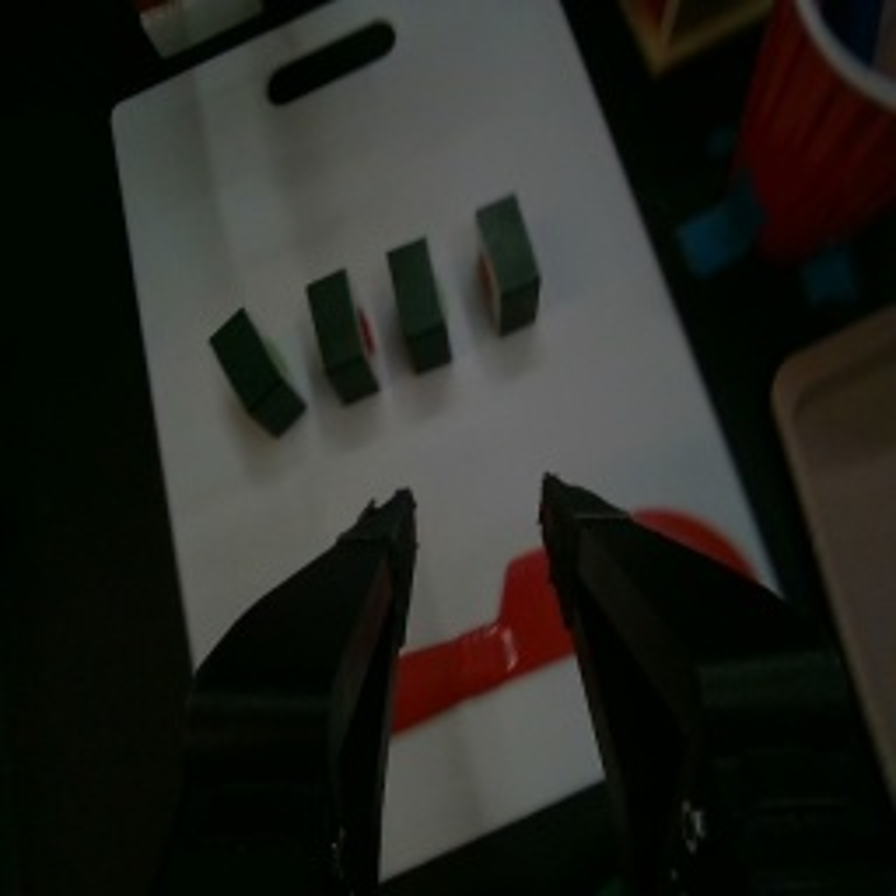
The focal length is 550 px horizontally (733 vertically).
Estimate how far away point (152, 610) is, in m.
0.267
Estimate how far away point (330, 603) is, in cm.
8.9
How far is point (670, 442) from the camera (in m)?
0.258
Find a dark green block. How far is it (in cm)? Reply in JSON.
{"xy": [512, 267], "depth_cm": 24.7}
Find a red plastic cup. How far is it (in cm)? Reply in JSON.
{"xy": [817, 148], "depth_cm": 20.4}
